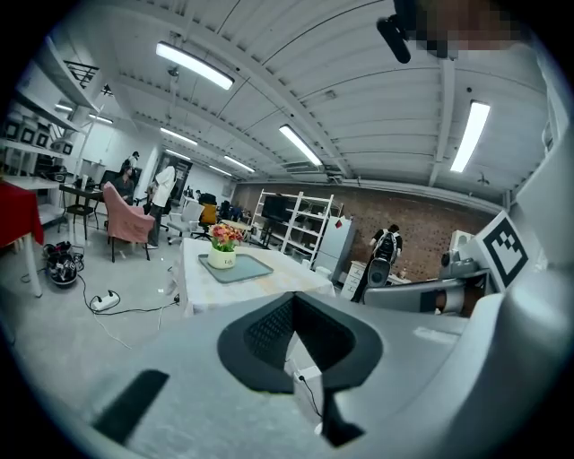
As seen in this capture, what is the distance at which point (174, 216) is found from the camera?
2.325m

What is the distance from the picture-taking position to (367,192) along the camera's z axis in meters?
3.189

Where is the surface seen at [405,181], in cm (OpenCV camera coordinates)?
(276.1, -111.1, 262.5)

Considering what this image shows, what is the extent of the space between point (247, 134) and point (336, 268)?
3943 millimetres

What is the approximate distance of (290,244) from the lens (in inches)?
159.01

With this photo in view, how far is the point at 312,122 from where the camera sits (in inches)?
76.87

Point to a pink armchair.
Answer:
(126, 223)

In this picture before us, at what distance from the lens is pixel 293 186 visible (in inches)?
194.58

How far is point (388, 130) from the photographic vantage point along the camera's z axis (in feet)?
5.153

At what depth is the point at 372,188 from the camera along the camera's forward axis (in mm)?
2950

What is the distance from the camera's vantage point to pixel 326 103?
156.8 centimetres

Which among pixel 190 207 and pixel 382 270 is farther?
pixel 190 207

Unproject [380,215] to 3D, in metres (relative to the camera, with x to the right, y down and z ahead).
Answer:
(2.105, -0.278, 2.875)

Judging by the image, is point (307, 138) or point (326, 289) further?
point (307, 138)

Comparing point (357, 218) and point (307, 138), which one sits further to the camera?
point (357, 218)

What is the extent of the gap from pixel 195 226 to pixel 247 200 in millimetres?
3739

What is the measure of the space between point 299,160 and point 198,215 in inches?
116.17

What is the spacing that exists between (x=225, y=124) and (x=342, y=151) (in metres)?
2.831
